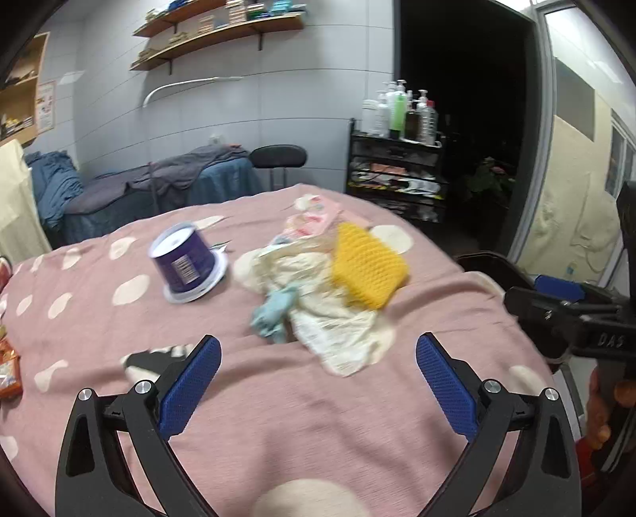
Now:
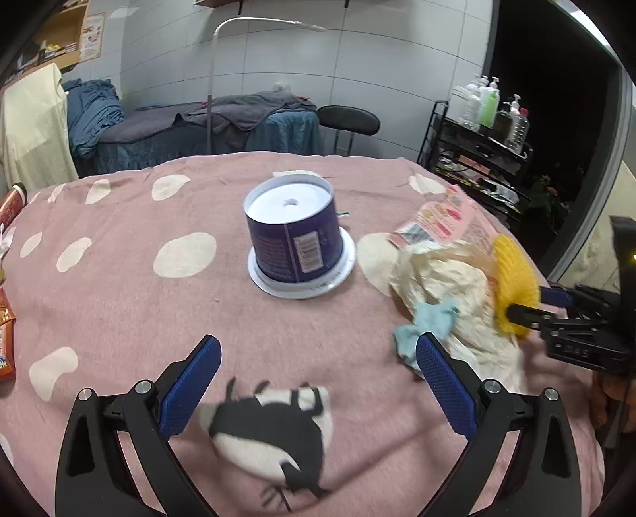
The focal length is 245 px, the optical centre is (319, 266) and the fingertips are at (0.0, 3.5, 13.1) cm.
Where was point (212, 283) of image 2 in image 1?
[144, 303]
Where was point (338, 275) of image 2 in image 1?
[211, 282]
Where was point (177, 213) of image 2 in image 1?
[126, 265]
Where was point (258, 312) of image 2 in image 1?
[166, 312]
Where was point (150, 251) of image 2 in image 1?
[110, 293]
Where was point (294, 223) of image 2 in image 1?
[170, 252]
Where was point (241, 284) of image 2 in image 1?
[160, 300]
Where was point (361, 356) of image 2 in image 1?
[222, 329]
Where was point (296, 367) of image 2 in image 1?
[179, 338]
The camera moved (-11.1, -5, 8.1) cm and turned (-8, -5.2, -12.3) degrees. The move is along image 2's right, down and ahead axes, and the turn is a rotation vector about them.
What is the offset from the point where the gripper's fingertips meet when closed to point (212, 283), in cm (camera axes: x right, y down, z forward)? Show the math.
In image 1: (144, 303)
Lens distortion: large, but it mostly cancels out here
With the camera's turn undone = (144, 303) rotated by (8, 5.2, 12.3) degrees = (176, 234)
Shift in y = 234 - 283 = -49 px
Pixels from centre = 234 - 266 = -32 px
Depth = (focal length × move down - pixels from centre × move ahead) / shift = (245 × (-5) - (-32) × 8.1) / (-49) = (-1225 - (-259.2)) / (-49) = -965.8 / (-49) = 19.7 cm
Right of the camera ≈ -9.2 cm
Down from the camera ≈ 1.4 cm
From the fingertips = (right, down, depth) - fingertips = (-9.2, 1.4, 19.7) - (0.0, 3.5, 13.1) = (-9.2, -2.1, 6.6) cm
Is that point where the fingertips would close? no
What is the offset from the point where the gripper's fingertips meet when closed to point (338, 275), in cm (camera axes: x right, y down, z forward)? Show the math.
In image 1: (211, 282)
Lens distortion: too large to triangulate
Estimated depth ≈ 18.9 cm
Right of the camera = (x - centre x) × depth / focal length = (338 - 319) × 18.9 / 245 = 1.5 cm
Down from the camera = (y - centre y) × depth / focal length = (275 - 266) × 18.9 / 245 = 0.7 cm
From the fingertips = (right, down, depth) - fingertips = (1.5, 0.7, 18.9) - (0.0, 3.5, 13.1) = (1.5, -2.8, 5.8) cm
Is that point where the fingertips would close? no
